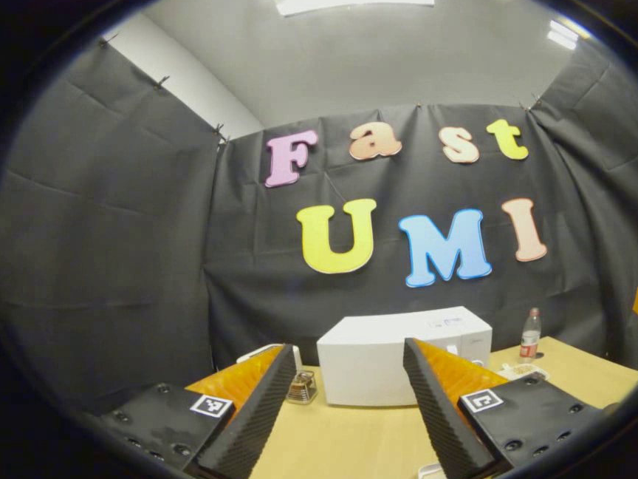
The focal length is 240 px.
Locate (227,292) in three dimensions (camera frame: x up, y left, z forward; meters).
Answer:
(-0.279, 0.436, 1.029)

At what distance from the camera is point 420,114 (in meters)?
1.06

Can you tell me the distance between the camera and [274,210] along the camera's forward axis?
111.8cm

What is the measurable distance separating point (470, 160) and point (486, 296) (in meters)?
0.72

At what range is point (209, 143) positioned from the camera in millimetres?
1275

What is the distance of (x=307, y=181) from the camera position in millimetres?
1134

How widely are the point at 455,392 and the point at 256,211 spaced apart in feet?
3.80

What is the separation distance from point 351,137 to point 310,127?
28.7 cm

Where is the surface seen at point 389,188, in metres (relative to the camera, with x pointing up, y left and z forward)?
(0.256, -0.310, 0.993)

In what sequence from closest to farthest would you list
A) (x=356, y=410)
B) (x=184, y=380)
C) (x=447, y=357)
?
(x=447, y=357) → (x=356, y=410) → (x=184, y=380)

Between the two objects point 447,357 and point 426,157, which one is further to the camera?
point 426,157

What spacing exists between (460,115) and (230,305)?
1.67m

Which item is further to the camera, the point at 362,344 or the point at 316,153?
the point at 316,153

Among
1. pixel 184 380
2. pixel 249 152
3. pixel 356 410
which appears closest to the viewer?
pixel 356 410

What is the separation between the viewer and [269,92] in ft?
7.47

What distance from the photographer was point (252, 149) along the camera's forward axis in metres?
1.30

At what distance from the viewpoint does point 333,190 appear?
3.510 feet

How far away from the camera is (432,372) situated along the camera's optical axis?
95 millimetres

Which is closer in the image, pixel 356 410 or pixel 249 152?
pixel 356 410

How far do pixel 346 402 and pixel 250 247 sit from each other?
0.82m

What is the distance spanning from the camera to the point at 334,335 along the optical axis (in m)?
0.61

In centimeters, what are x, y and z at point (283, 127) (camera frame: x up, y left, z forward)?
(78.2, 23.8, 130.6)

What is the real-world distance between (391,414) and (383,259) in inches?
25.75
